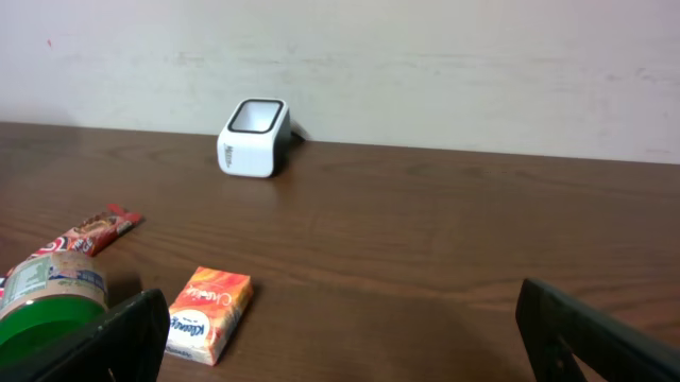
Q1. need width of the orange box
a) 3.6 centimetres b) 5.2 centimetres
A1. b

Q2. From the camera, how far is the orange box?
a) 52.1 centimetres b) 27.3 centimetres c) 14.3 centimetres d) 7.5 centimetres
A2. b

